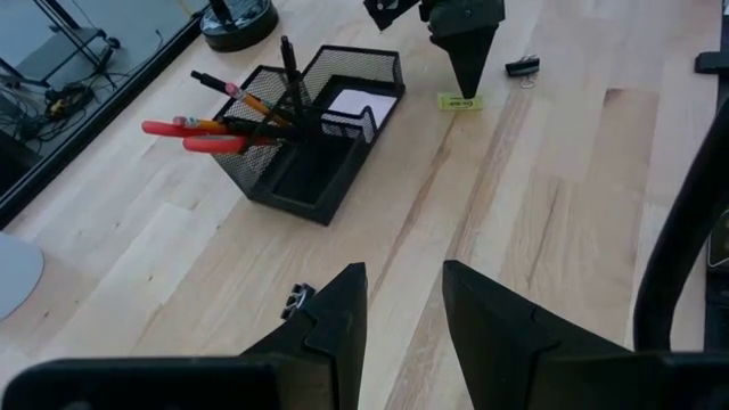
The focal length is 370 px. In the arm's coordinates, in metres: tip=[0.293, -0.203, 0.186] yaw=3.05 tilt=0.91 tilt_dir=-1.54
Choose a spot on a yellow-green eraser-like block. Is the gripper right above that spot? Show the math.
Yellow-green eraser-like block: pixel (451, 103)
Going straight down, the gripper lands at: (426, 370)
Gap right in the image ≈ 0.053 m
Gap up in the image ≈ 0.283 m
Image right, in the arm's axes = (cos(yaw), sin(yaw)) = (cos(3.05), sin(3.05)) = (-0.996, 0.091)
Image up, in the arm's axes = (-sin(yaw), cos(yaw)) = (-0.091, -0.996)
Move = gap right × image right + gap up × image up = 0.053 × (-0.996, 0.091) + 0.283 × (-0.091, -0.996) = (-0.079, -0.277) m
Target = tip + move = (0.293, -0.203) + (-0.079, -0.277) = (0.214, -0.480) m
Distance to move = √((-0.079)² + (-0.277)²) = 0.288 m
Lined up (within 0.02 m)? 0.288 ≥ 0.02, so no
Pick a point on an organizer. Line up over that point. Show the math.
Organizer: pixel (294, 175)
Going straight down, the gripper lands at: (426, 370)
Gap right in the image ≈ -0.126 m
Gap up in the image ≈ 0.200 m
Image right, in the arm's axes = (cos(yaw), sin(yaw)) = (cos(3.05), sin(3.05)) = (-0.996, 0.091)
Image up, in the arm's axes = (-sin(yaw), cos(yaw)) = (-0.091, -0.996)
Move = gap right × image right + gap up × image up = -0.126 × (-0.996, 0.091) + 0.200 × (-0.091, -0.996) = (0.107, -0.211) m
Target = tip + move = (0.293, -0.203) + (0.107, -0.211) = (0.400, -0.414) m
Distance to move = √(0.107² + (-0.211)²) = 0.237 m
Lined up before moving (within 0.02 m)? 0.237 ≥ 0.02, so no
